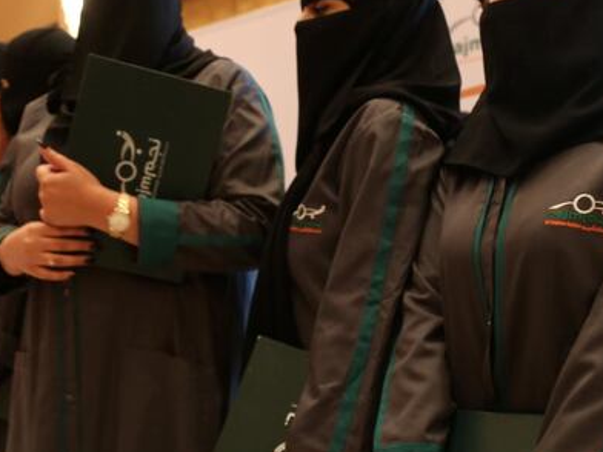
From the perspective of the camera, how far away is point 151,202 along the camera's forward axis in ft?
5.38

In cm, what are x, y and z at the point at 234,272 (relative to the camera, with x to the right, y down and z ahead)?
(-14, 10, 187)

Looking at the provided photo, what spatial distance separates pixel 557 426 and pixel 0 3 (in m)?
7.02

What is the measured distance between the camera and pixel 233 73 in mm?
1886

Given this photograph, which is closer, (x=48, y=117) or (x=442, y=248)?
(x=442, y=248)

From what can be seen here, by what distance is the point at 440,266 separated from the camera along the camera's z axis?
50.7 inches

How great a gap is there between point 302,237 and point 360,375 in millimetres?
299

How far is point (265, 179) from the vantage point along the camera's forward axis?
5.87 feet

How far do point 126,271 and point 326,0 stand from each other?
2.01 ft

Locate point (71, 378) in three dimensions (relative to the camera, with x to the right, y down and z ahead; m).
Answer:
(-0.43, 0.29, 1.69)

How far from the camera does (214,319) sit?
1792 mm

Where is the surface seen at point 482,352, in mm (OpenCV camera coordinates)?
(242, 170, 1217)

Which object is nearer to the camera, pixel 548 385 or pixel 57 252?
pixel 548 385

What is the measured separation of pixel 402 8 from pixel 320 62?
165 mm

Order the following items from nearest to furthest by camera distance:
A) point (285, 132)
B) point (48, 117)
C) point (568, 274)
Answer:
point (568, 274), point (48, 117), point (285, 132)

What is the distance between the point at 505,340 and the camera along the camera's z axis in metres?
1.19

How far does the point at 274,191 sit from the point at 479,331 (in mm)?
673

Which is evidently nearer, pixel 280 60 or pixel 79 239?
pixel 79 239

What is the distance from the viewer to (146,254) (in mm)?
1625

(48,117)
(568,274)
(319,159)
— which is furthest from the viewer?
(48,117)

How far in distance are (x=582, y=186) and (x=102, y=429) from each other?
100 centimetres

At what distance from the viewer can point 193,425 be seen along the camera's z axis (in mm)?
1697

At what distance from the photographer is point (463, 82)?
3708 mm
